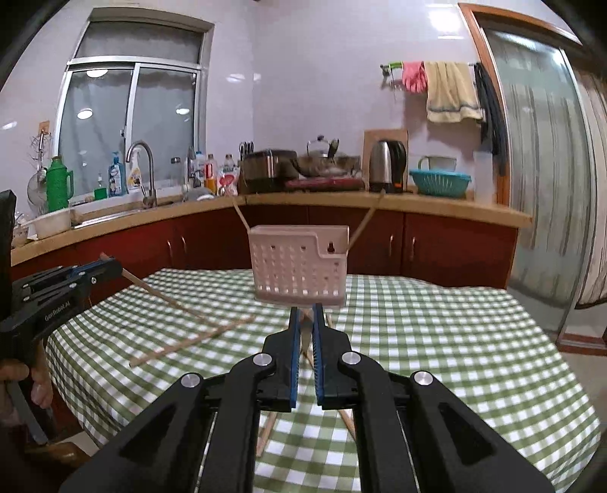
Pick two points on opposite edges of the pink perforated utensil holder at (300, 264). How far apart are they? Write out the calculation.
Actual span ~ 17.9 cm
Edges: (251, 265), (346, 265)
Span in the image = 346 - 251 = 95 px
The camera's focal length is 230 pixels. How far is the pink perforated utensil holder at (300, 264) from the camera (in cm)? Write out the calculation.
Depth = focal length * actual span / span in the image = 230 * 17.9 / 95 = 43.3 cm
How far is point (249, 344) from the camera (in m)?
0.332
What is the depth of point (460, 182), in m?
0.748
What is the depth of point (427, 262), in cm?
65.0
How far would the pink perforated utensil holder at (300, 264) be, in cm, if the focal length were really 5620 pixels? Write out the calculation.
Depth = focal length * actual span / span in the image = 5620 * 17.9 / 95 = 1058.9 cm
